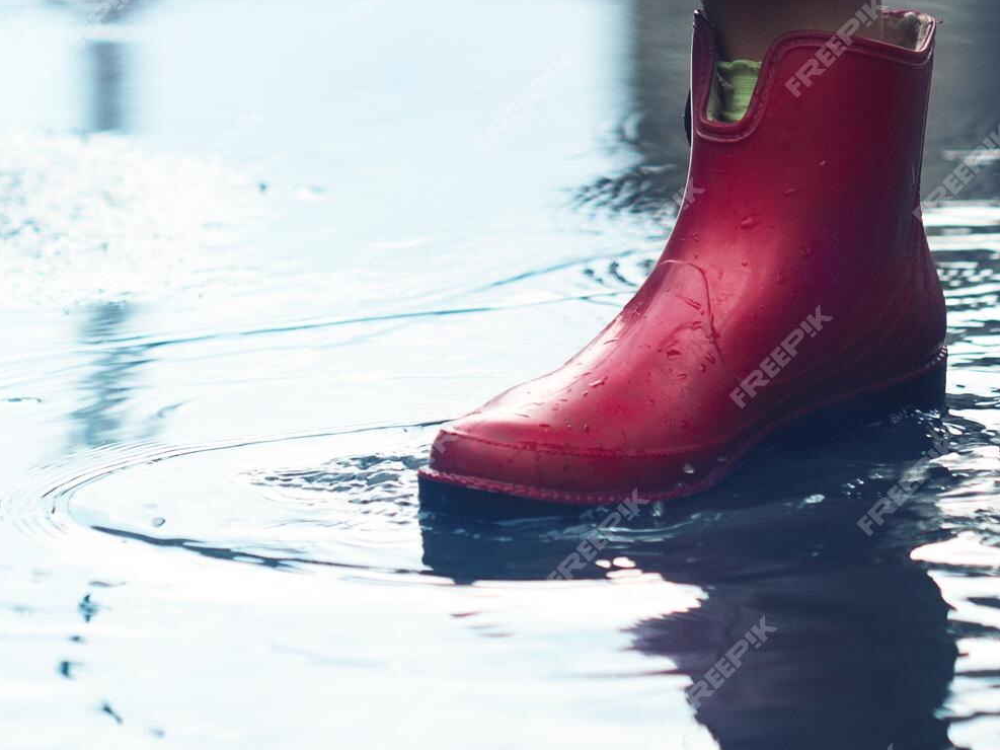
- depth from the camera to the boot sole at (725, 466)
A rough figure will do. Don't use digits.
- Four feet.
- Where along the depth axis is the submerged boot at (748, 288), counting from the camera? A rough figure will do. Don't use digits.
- Four feet.
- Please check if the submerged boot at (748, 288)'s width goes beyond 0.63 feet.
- No.
